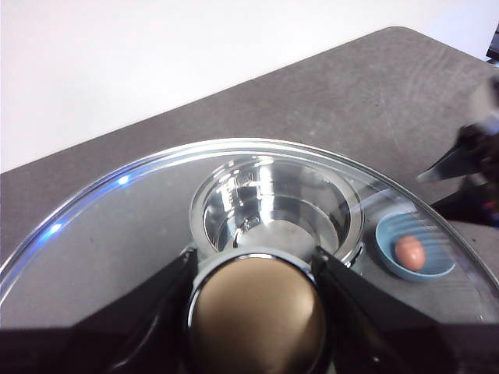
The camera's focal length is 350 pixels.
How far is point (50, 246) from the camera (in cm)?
16.9
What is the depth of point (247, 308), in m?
0.099
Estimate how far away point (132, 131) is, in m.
0.859
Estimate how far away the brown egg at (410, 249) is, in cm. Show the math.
Actual size: about 5.2 cm
Edge pixels: (410, 235), (410, 269)
Size in the image = 269 - 235 = 34 px
Depth = focal length * actual size / size in the image = 350 * 5.2 / 34 = 53.5 cm
